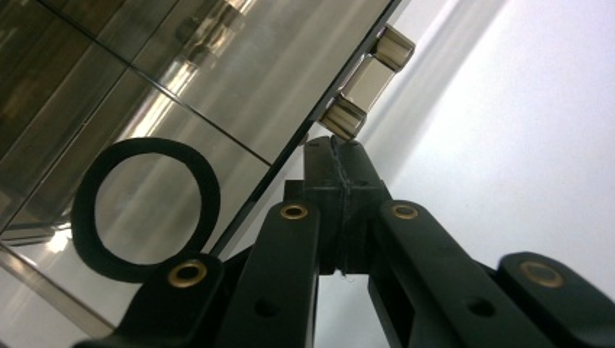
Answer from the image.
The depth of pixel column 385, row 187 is 8.4 centimeters.
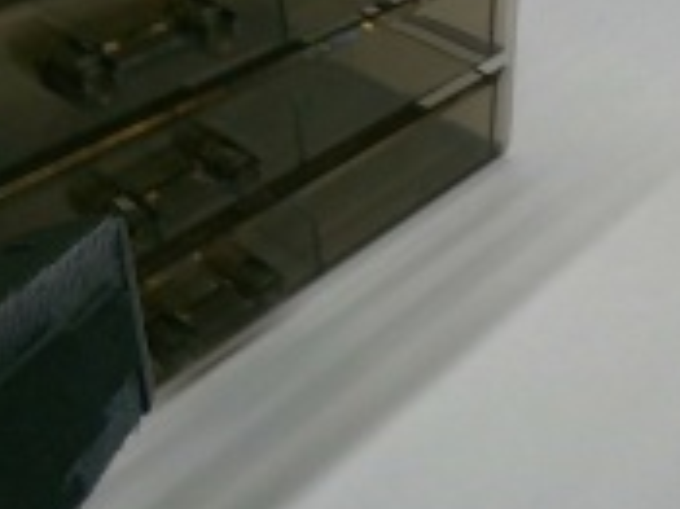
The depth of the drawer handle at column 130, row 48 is 16.2 centimeters.
